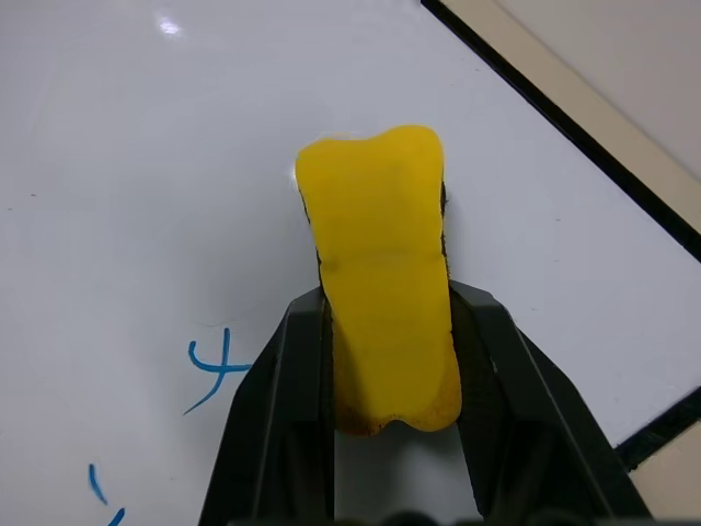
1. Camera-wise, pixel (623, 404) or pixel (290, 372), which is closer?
pixel (290, 372)
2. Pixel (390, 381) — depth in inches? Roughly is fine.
3 in
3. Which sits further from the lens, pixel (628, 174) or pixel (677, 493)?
pixel (628, 174)
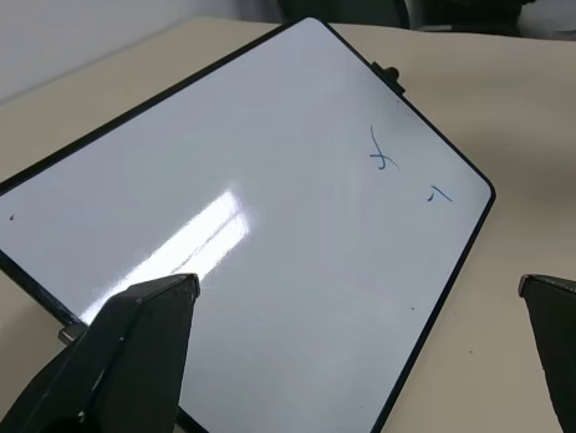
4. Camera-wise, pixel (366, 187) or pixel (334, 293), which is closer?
pixel (334, 293)
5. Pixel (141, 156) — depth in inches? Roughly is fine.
10 in
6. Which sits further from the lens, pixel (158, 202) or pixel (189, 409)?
pixel (158, 202)
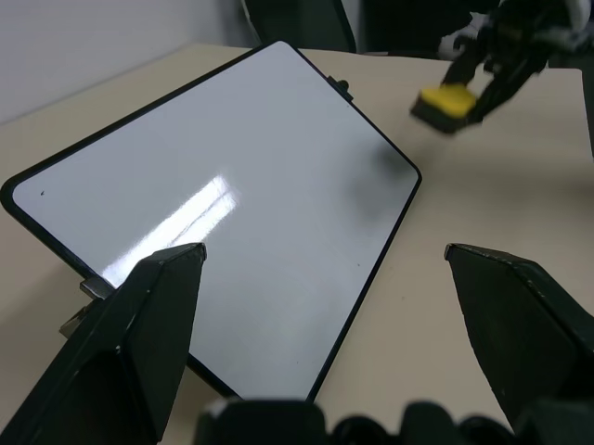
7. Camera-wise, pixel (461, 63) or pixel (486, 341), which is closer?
pixel (486, 341)
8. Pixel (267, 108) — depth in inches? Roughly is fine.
12 in
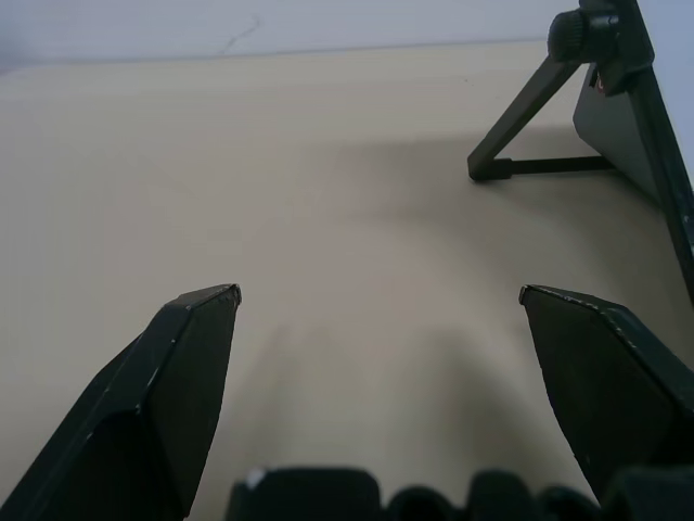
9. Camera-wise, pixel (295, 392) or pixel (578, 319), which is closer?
pixel (578, 319)
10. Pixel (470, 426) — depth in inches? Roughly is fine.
4 in
